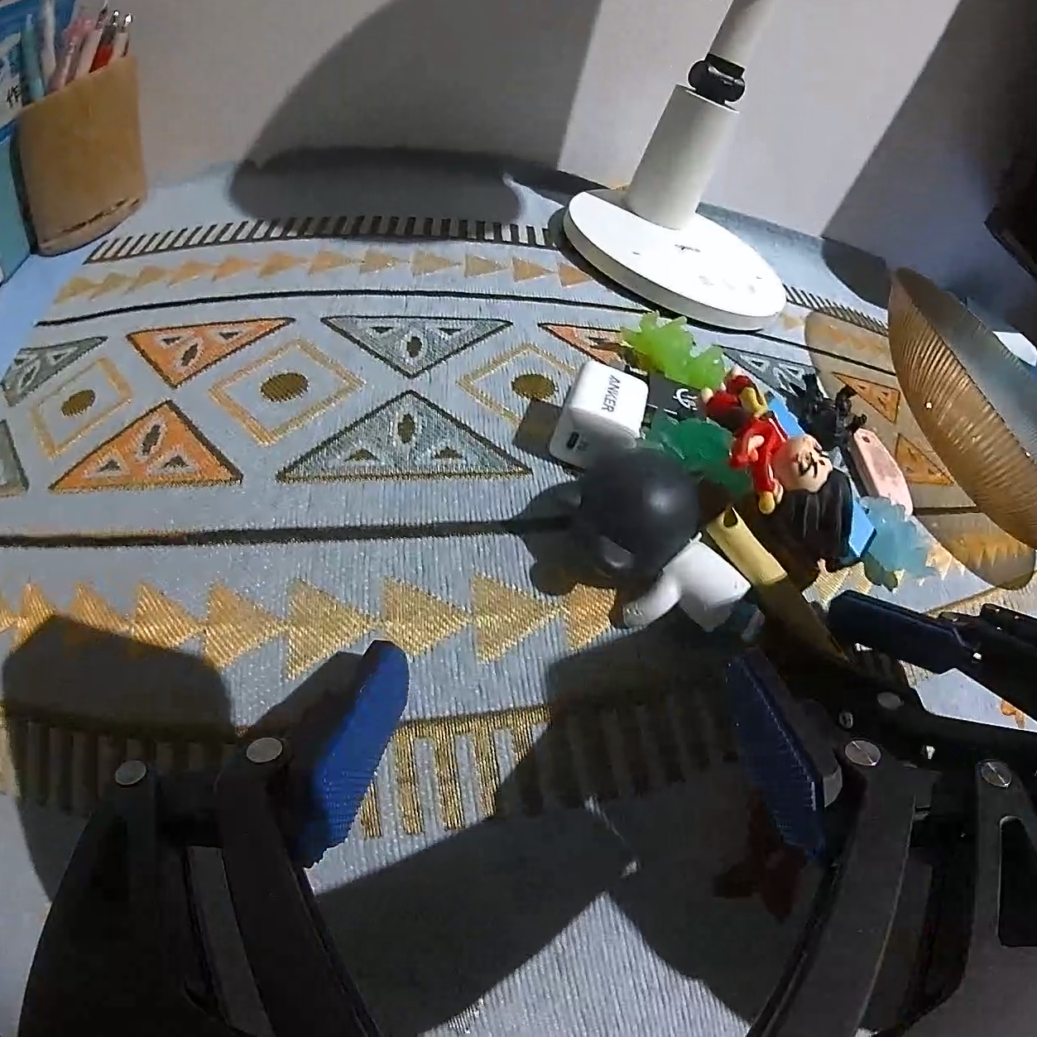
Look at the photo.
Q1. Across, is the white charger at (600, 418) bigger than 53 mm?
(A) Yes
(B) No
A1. (B)

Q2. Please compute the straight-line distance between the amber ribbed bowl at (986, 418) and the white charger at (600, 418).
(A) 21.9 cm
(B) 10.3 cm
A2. (A)

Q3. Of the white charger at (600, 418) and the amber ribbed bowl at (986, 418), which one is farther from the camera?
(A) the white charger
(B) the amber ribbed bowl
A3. (B)

